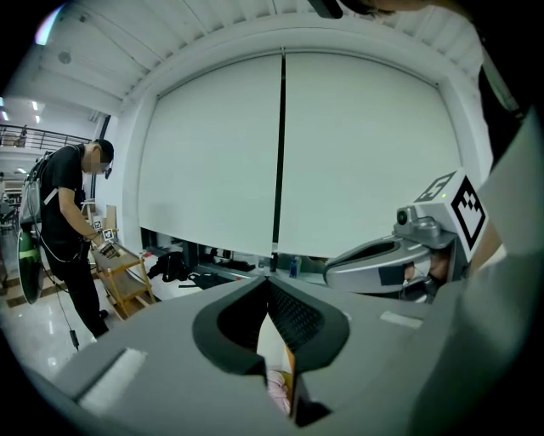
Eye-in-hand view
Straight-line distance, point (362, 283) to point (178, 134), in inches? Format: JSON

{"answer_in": 62.6}

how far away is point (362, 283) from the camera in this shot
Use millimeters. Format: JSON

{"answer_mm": 89}

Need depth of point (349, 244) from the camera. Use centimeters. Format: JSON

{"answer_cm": 73.3}

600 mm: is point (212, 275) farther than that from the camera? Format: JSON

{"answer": true}

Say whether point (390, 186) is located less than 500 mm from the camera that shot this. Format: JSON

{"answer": false}

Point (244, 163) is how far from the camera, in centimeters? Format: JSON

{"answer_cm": 82.5}

